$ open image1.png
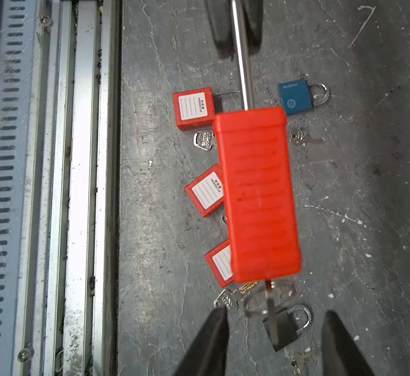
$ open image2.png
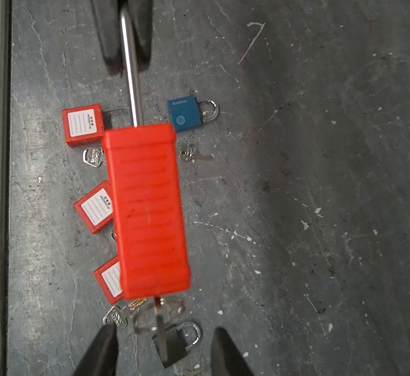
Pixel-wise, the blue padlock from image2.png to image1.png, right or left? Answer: right
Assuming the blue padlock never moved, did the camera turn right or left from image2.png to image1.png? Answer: left
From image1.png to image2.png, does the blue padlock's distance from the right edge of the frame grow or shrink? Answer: grow
